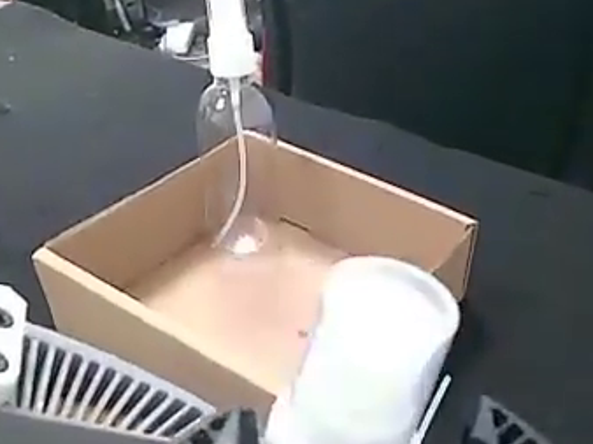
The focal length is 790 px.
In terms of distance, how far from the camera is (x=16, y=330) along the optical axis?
0.522 feet

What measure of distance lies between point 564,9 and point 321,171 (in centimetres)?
34.4

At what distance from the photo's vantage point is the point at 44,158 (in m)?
0.51

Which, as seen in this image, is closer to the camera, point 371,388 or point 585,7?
point 371,388

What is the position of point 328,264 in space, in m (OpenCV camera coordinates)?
(0.018, 0.023, 0.428)

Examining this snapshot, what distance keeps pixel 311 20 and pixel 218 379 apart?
1.721ft

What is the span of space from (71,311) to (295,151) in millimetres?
143

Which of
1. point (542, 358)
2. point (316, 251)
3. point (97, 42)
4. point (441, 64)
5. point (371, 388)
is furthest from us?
point (441, 64)

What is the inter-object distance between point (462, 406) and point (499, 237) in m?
0.12

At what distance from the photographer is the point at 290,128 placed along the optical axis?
0.54 meters

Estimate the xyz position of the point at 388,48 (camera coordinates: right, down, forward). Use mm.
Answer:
(85, -160, 747)

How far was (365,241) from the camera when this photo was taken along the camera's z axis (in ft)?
1.40

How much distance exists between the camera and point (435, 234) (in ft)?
1.29

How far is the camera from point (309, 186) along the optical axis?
0.43 m

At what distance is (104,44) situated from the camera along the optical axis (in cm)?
63.3

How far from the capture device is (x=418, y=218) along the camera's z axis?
0.40 m

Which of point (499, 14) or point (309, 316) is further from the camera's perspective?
point (499, 14)

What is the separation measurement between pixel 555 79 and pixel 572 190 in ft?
0.82

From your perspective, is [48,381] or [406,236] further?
[406,236]

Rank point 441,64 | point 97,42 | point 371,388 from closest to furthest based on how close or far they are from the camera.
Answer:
point 371,388 < point 97,42 < point 441,64

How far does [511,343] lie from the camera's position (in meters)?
0.38

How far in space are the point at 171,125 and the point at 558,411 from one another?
0.32 m

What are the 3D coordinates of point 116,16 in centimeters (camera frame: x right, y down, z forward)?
(-48.3, -55.0, 222.5)
